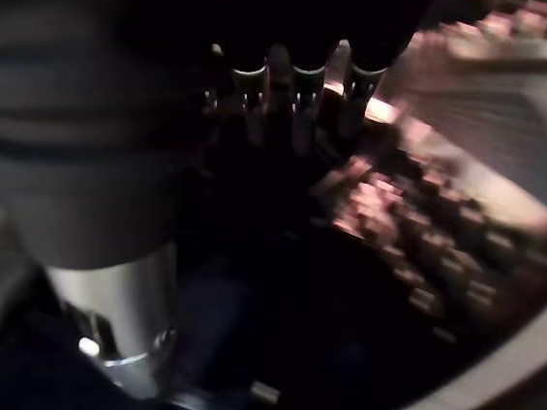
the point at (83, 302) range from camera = 6.5 cm
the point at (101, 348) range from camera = 7.5 cm
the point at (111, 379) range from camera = 8.4 cm
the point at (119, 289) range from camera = 6.5 cm
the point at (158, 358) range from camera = 8.3 cm
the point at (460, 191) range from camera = 12.6 cm
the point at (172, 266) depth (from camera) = 7.3 cm
